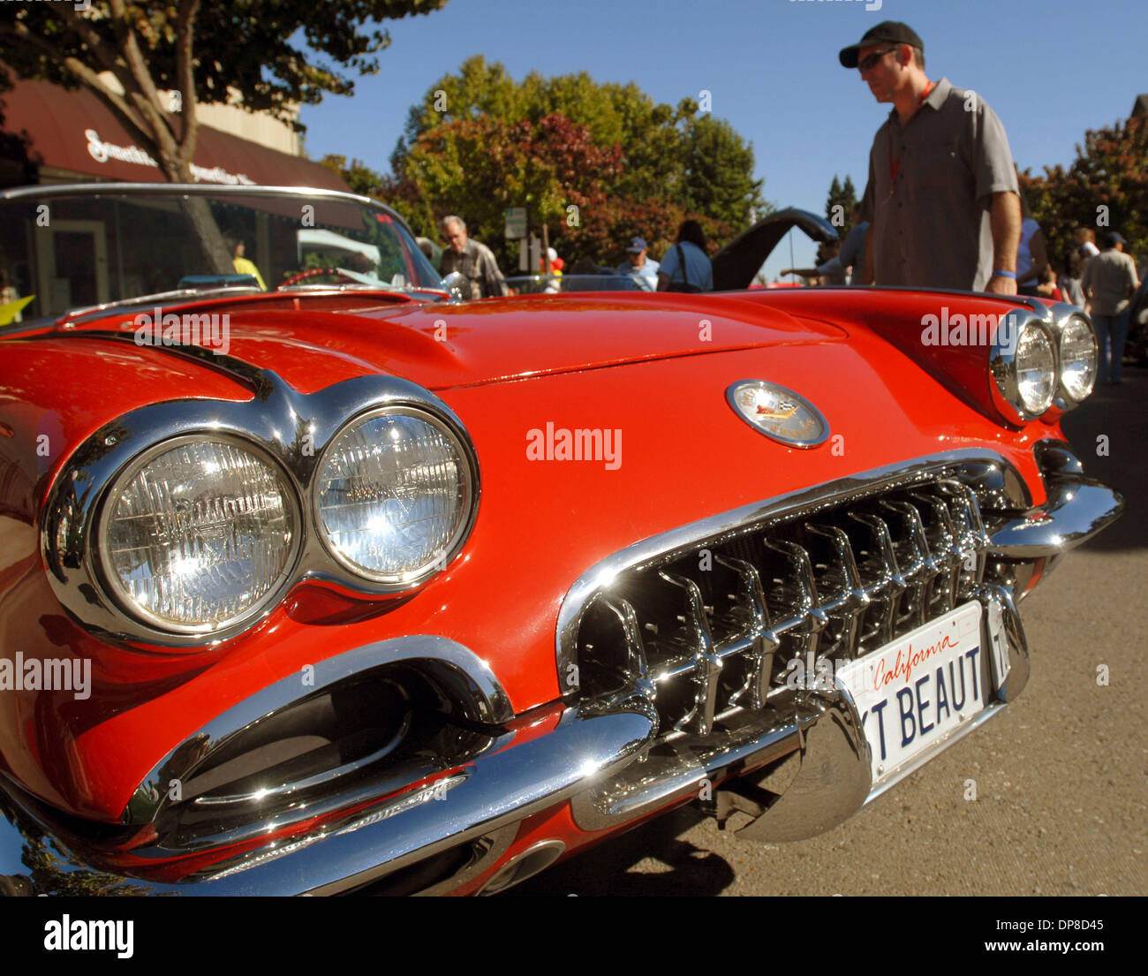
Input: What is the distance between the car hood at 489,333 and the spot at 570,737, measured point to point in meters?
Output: Roughly 0.7 m in a straight line.
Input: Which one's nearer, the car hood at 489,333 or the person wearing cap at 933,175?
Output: It's the car hood.
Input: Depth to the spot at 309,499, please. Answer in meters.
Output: Maybe 1.6 m.
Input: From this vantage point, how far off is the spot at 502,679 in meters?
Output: The spot at 502,679 sits about 1.7 m away.
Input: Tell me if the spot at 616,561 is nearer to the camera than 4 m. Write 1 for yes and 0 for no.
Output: 1
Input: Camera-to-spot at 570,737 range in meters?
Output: About 1.6 m from the camera.
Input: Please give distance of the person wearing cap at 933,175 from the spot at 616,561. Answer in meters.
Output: Looks like 1.9 m.
